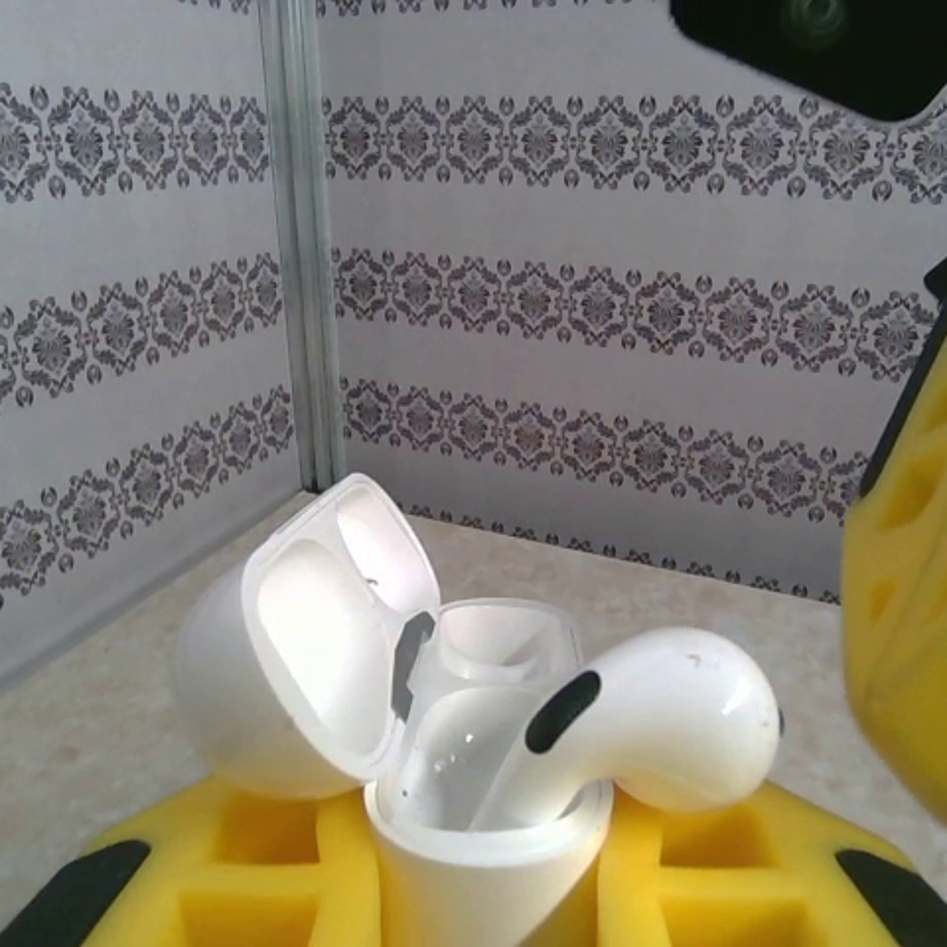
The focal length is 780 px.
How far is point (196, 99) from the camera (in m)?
0.63
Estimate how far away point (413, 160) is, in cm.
69.8
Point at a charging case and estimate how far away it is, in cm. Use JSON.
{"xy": [328, 679], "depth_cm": 6.6}
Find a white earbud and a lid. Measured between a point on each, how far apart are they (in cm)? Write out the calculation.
White earbud: pixel (675, 719), depth ≈ 5.9 cm
Lid: pixel (336, 600), depth ≈ 7.6 cm
Difference across the image ≈ 3.0 cm
Depth difference = 7.6 - 5.9 = 1.7 cm
Distance = sqrt(difference across the image^2 + depth difference^2) = sqrt(3.0^2 + 1.7^2) = 3.4 cm
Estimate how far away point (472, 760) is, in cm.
7.1
